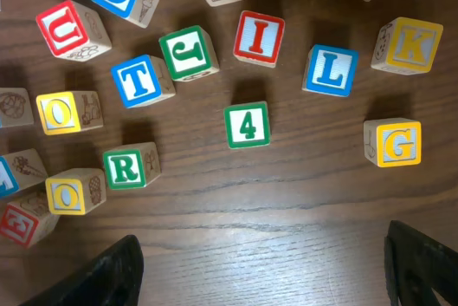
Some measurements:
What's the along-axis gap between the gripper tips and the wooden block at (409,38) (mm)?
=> 122 millimeters
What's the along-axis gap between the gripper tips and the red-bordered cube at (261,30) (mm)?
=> 129 millimeters
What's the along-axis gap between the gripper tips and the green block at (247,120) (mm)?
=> 117 millimeters
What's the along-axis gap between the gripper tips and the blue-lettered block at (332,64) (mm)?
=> 121 millimeters
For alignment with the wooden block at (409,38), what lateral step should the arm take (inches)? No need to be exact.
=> right 4 inches
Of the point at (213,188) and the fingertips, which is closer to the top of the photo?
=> the point at (213,188)
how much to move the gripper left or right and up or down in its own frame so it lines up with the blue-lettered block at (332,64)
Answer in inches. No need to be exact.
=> right 2 inches and up 2 inches
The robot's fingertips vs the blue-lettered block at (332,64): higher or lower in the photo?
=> lower
